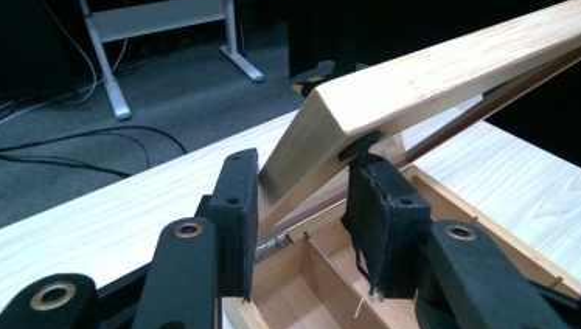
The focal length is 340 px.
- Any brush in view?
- No.
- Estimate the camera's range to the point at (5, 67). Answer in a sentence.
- From the viewpoint of this photo, the point at (5, 67) is 1.54 m away.
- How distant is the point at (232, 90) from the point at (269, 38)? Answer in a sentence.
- distance from the point at (269, 38) to the point at (232, 90) is roughly 0.78 m
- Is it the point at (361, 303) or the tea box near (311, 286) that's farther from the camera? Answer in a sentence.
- For the point at (361, 303) versus the tea box near (311, 286), the deeper object is the tea box near (311, 286).
